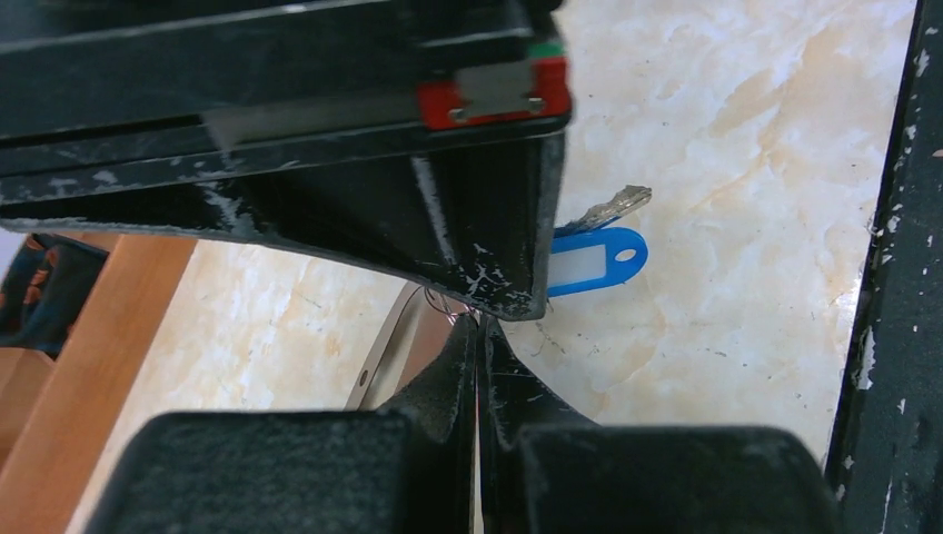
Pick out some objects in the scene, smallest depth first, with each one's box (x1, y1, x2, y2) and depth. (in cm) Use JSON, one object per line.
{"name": "black metal frame", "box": [0, 0, 569, 319], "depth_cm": 6.4}
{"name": "black metal frame", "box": [826, 0, 943, 533], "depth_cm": 11.9}
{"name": "blue key tag", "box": [548, 227, 648, 297], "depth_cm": 13.3}
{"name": "wooden frame", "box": [0, 236, 197, 533], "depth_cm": 31.9}
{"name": "dark cloth", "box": [0, 234, 108, 358], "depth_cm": 36.2}

